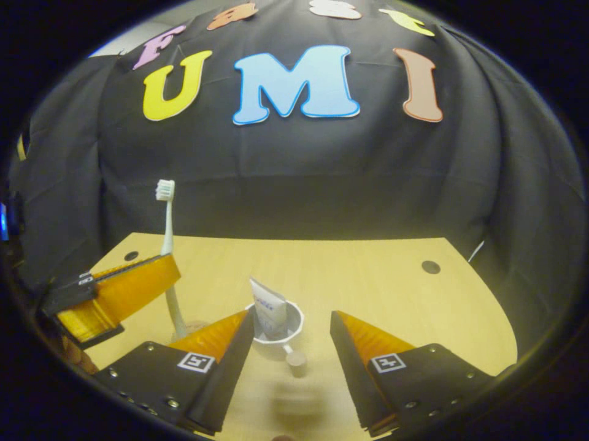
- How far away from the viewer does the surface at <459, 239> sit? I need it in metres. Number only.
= 0.526
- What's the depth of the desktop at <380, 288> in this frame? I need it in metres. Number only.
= 0.343
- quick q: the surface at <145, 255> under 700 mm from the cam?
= yes
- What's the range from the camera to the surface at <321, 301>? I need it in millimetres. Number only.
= 331
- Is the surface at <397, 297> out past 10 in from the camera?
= yes
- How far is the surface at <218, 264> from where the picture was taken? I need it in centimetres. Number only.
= 43.6
